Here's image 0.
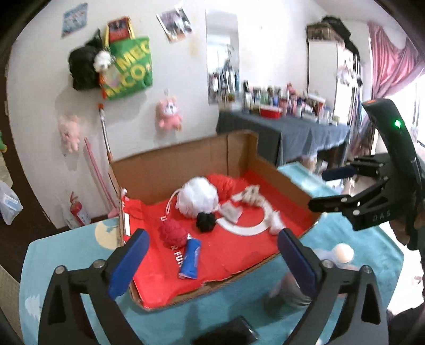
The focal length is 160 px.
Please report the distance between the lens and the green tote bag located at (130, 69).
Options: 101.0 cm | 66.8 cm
66.8 cm
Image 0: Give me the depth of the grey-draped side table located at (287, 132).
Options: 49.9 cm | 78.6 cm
78.6 cm
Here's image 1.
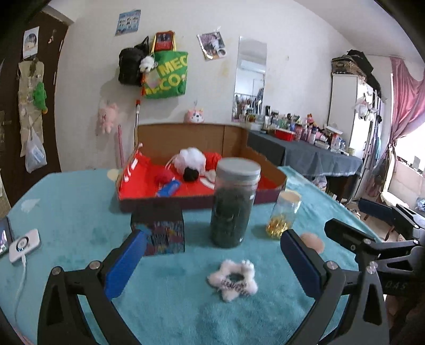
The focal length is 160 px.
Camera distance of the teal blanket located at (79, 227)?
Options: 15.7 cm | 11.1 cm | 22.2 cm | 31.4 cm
22.2 cm
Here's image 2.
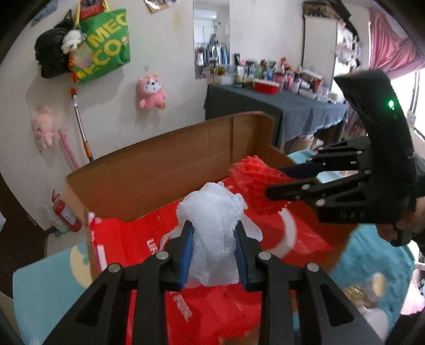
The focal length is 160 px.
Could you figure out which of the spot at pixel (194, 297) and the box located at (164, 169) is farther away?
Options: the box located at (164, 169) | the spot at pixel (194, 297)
the box located at (164, 169)
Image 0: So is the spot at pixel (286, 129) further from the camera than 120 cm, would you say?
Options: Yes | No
No
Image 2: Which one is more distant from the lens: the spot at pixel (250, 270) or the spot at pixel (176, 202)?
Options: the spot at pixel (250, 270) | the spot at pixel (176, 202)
the spot at pixel (176, 202)
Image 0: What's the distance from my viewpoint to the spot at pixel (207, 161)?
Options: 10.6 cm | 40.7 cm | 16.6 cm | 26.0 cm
40.7 cm
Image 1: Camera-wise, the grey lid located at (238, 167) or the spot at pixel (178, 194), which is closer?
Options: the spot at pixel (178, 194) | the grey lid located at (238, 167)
the grey lid located at (238, 167)
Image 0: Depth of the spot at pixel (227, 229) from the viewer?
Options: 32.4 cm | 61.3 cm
32.4 cm
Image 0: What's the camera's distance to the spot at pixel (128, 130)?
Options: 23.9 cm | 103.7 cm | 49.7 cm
103.7 cm
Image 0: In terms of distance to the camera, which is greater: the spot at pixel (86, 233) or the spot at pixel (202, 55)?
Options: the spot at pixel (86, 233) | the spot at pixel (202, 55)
the spot at pixel (202, 55)
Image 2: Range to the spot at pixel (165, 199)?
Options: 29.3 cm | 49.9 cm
29.3 cm
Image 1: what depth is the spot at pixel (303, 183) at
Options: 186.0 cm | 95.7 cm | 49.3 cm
49.3 cm
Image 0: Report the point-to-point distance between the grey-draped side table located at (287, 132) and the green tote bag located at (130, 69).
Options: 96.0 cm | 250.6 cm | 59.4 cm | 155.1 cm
96.0 cm
